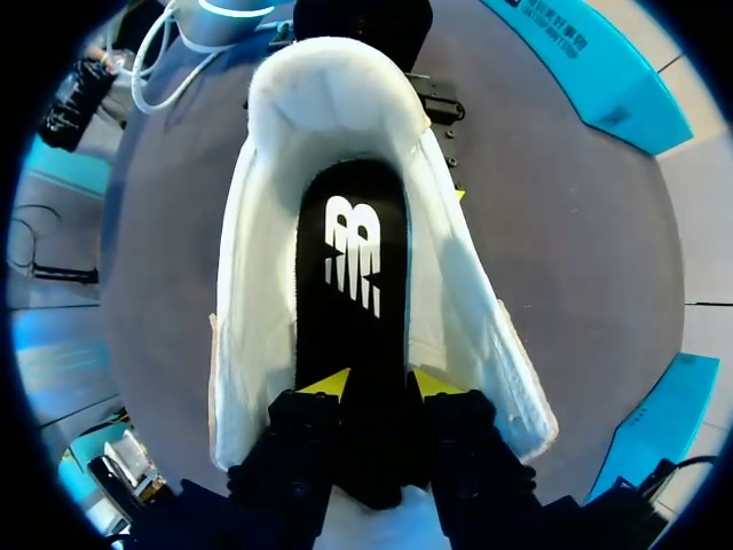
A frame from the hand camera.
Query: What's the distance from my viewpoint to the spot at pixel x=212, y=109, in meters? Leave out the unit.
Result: 0.152
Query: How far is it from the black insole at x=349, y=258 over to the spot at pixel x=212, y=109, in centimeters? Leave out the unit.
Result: 23.2
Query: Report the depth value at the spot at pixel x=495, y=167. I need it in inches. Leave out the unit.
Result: 6.3
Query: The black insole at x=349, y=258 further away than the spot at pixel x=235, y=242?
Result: yep
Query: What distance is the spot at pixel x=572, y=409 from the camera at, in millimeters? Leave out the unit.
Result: 158
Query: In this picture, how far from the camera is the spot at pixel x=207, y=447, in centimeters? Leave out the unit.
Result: 14.4
